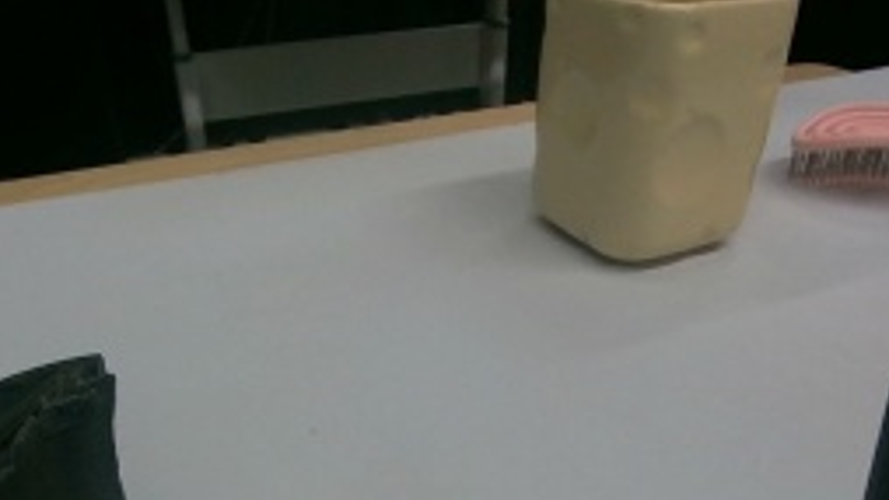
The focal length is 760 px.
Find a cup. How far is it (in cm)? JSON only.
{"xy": [663, 36], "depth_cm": 28.4}
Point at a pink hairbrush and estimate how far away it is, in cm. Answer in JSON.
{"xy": [887, 145], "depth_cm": 40.3}
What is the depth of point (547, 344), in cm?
29.5
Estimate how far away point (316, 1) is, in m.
1.746
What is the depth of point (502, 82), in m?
1.867
